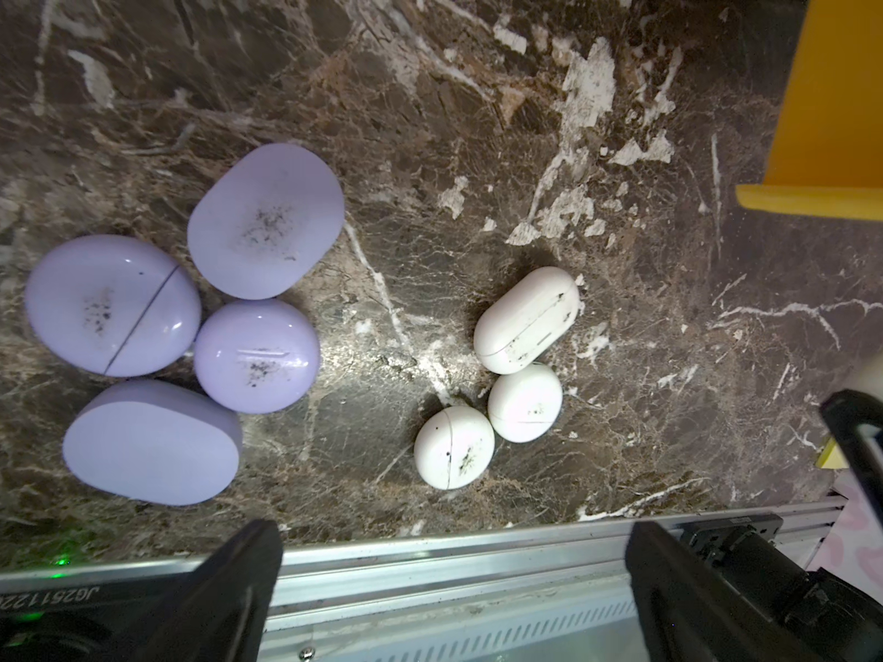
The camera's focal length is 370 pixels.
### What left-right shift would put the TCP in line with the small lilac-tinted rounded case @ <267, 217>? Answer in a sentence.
The left-right offset of the small lilac-tinted rounded case @ <267, 217> with respect to the end effector is 6.6 cm to the left.

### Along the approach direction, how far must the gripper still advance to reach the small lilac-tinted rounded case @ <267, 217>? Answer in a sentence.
Moving straight along its axis, the tool tip reaches the level of the small lilac-tinted rounded case @ <267, 217> after 7.3 cm.

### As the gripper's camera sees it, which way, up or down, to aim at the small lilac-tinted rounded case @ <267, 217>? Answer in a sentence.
To line up on the small lilac-tinted rounded case @ <267, 217>, the camera view shows the gripper should go up.

